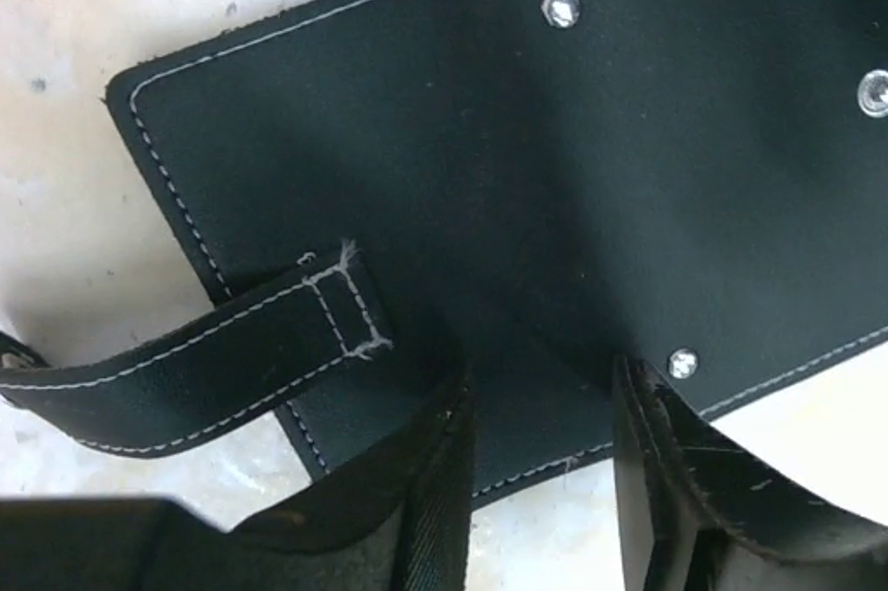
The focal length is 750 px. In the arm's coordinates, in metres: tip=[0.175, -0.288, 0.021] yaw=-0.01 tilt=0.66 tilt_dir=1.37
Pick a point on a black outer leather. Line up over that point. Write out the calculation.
Black outer leather: at (142, 403)
Spot straight below the gripper: (553, 375)
Error right in the picture ~ -0.070 m
Error up in the picture ~ 0.005 m, ignoring height (the point only appears below the landing spot because of the viewpoint)
Picture right, in the arm's axes = (cos(yaw), sin(yaw)) = (cos(-0.01), sin(-0.01)) = (1.000, -0.010)
Picture up, in the arm's axes = (-sin(yaw), cos(yaw)) = (0.010, 1.000)
Move = error right * picture right + error up * picture up = -0.070 * (1.000, -0.010) + 0.005 * (0.010, 1.000) = (-0.070, 0.006) m
Goal = tip + move = (0.175, -0.288) + (-0.070, 0.006) = (0.105, -0.282) m
Distance to move = sqrt((-0.070)**2 + 0.006**2) = 0.070 m
Lined up already (within 0.02 m)? 0.070 >= 0.02, so no
